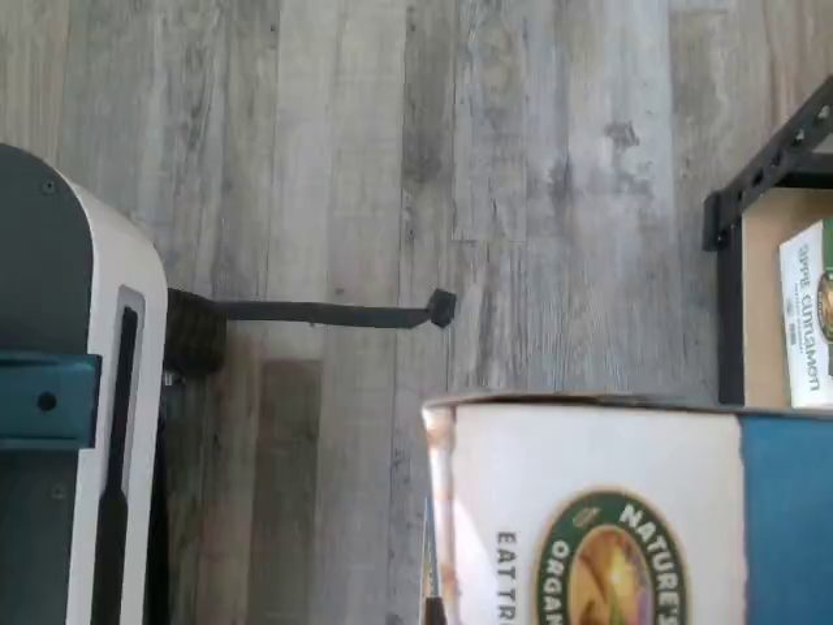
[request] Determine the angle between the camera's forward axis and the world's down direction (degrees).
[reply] 12
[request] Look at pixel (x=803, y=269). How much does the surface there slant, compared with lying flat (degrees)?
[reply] 87
